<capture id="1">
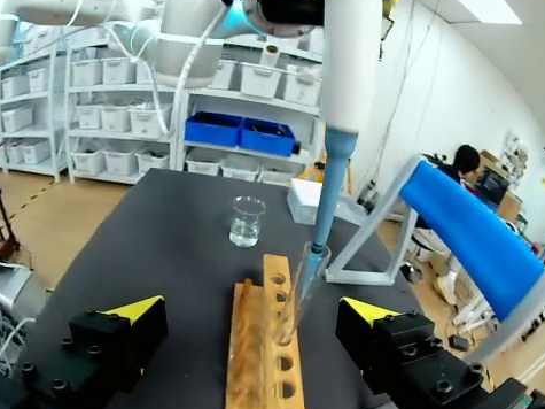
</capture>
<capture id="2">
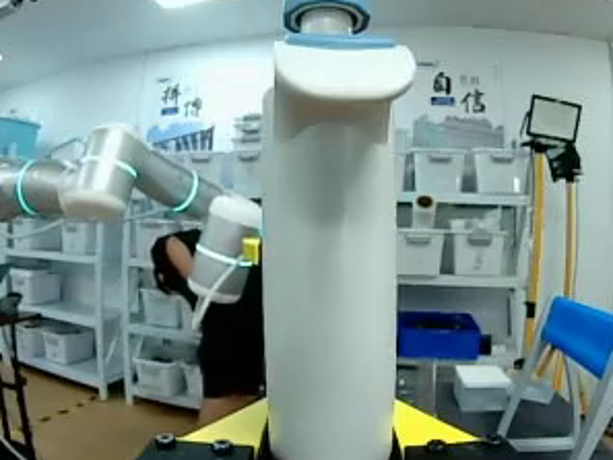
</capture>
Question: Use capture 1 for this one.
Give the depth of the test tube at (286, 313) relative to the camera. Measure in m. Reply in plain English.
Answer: Its depth is about 0.203 metres.

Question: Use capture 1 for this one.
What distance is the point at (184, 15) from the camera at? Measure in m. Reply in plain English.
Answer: Around 0.226 metres.

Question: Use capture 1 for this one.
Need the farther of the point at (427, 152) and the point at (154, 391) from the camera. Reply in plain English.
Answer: The point at (427, 152) is the farther one.

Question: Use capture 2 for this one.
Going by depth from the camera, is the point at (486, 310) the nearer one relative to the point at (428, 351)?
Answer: No

